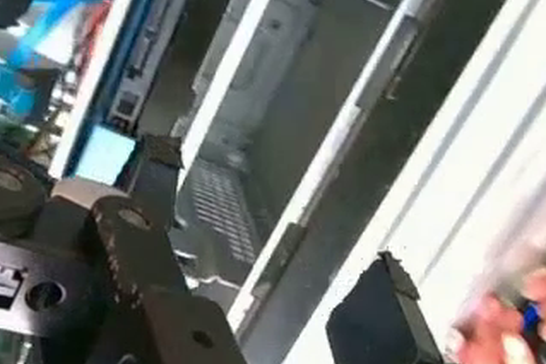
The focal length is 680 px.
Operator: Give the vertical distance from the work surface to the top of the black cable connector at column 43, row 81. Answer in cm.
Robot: 19.0 cm
